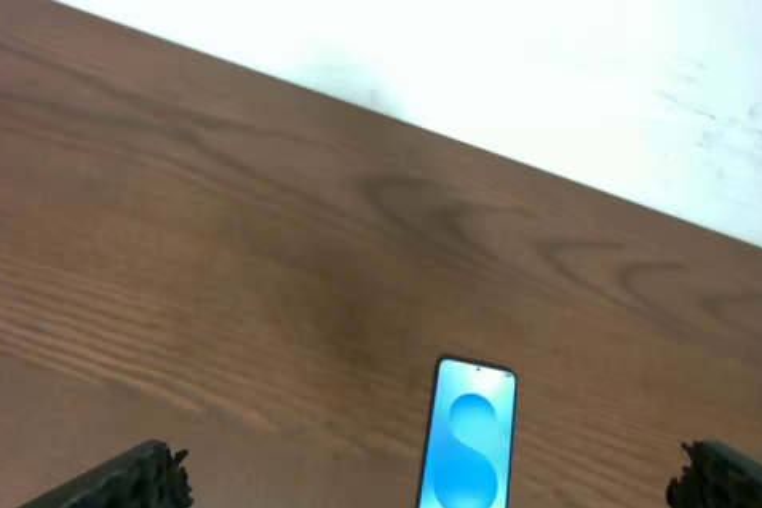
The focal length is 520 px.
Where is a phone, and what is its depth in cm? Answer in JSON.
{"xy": [470, 436], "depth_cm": 44.5}
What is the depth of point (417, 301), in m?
0.495
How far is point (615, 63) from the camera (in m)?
0.468
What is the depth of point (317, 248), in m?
0.493
